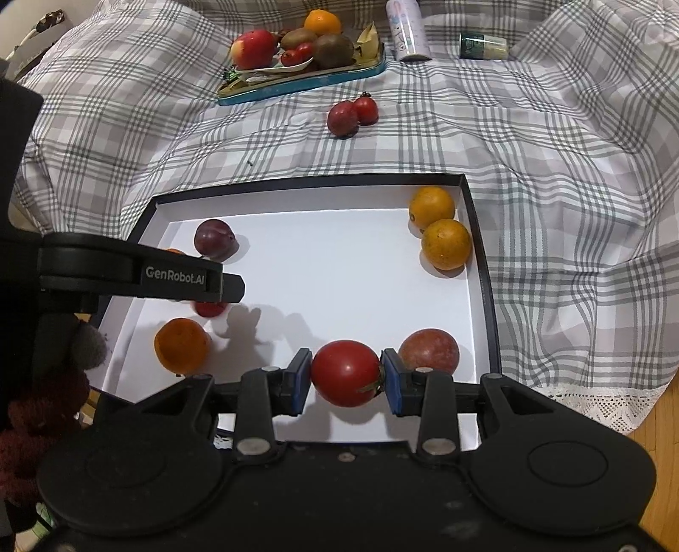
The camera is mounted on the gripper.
In camera coordinates, pixel (446, 75) has a depth of 16.3 inches.
Of pixel (433, 395) and pixel (152, 512), the one farther from the camera is pixel (433, 395).
The distance between the lens and pixel (337, 69) is 16.9 inches.
Measured from the camera, pixel (292, 83) is 17.5 inches away.
Of pixel (495, 523) and pixel (198, 207), the one in front from the camera's view is pixel (495, 523).
